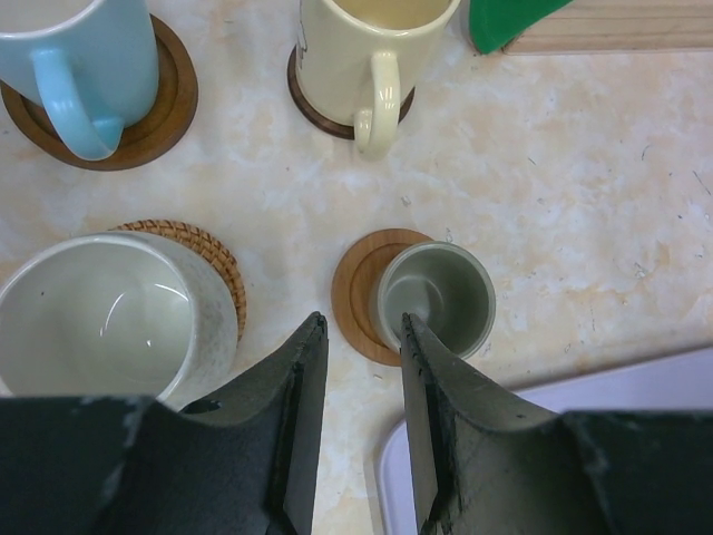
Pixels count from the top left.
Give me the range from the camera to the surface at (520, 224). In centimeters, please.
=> The surface at (520, 224) has a depth from the camera of 31.4 cm.
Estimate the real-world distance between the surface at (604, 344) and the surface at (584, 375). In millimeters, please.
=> The 3D distance between the surface at (604, 344) and the surface at (584, 375) comes to 28 mm.
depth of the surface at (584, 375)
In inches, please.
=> Looking through the camera, the surface at (584, 375) is about 12.0 in away.
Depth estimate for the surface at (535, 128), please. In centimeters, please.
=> Relative to the camera, the surface at (535, 128) sits at a depth of 32.9 cm.
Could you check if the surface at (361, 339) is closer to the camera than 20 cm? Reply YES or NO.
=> NO.
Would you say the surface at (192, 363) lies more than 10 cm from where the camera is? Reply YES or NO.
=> YES.
